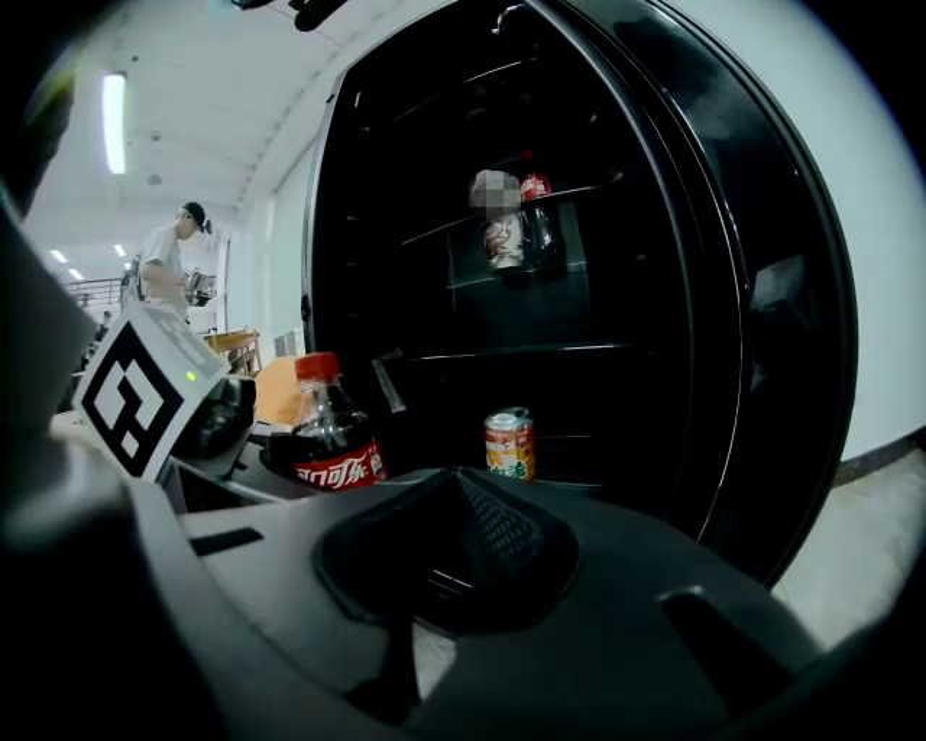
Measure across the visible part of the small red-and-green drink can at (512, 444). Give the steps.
Actual size ≈ 6.1 cm
Endpoints: (485, 444), (534, 444)
Size in the image = 534 - 485 = 49 px
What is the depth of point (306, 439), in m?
0.110
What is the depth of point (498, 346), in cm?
43.9
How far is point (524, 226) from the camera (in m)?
0.347
